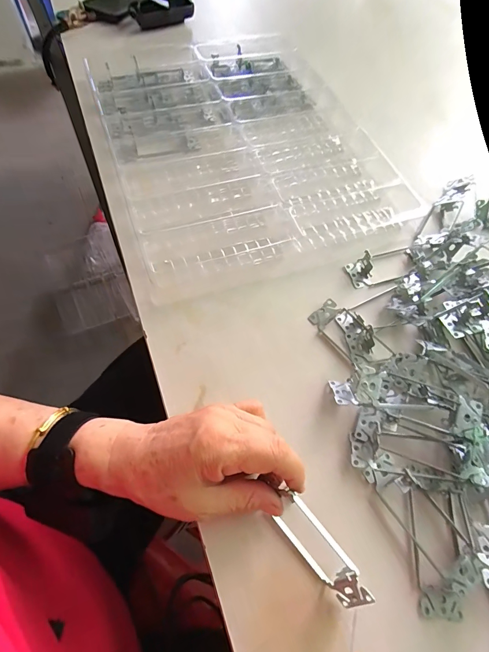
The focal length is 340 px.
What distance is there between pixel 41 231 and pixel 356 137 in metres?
1.475

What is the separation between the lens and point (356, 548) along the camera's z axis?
0.271 metres

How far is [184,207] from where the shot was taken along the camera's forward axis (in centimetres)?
42.6

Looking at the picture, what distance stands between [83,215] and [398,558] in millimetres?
1657

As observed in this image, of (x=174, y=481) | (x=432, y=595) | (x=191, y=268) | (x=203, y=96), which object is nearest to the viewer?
(x=174, y=481)

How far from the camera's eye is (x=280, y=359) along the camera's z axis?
338 mm

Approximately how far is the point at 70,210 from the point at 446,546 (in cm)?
169.2

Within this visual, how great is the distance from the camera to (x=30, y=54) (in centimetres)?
197.3

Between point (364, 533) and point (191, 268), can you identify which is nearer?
point (364, 533)

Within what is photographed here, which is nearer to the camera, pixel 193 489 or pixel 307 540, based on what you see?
pixel 193 489

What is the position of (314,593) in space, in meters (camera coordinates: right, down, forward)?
(0.052, 0.201, 0.254)

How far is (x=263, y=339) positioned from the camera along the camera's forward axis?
345 millimetres

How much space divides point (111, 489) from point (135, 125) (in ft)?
1.538

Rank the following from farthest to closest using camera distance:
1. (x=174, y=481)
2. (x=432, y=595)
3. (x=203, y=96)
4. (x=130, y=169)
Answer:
(x=203, y=96)
(x=130, y=169)
(x=432, y=595)
(x=174, y=481)

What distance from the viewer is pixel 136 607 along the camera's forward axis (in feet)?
1.296

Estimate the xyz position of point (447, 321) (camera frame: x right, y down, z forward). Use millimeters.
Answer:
(208, -5, 347)

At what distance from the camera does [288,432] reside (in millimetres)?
304

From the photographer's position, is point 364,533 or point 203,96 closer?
point 364,533

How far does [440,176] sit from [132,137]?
0.496 meters

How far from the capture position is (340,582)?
0.807 ft

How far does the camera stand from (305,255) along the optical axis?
400 mm

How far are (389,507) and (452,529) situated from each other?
0.053 m

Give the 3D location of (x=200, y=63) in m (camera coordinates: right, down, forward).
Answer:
(-0.068, -0.402, 0.518)
